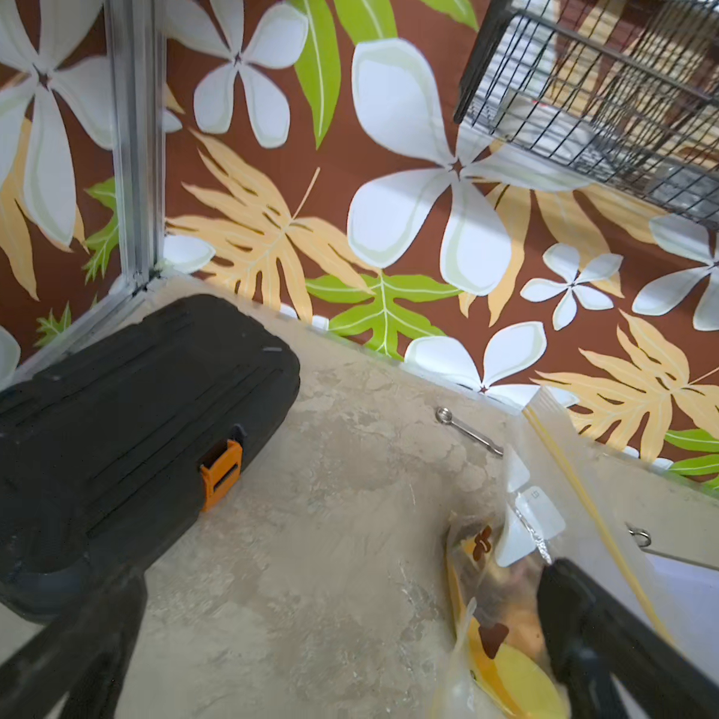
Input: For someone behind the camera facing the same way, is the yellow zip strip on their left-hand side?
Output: no
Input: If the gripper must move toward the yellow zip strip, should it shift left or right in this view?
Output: right
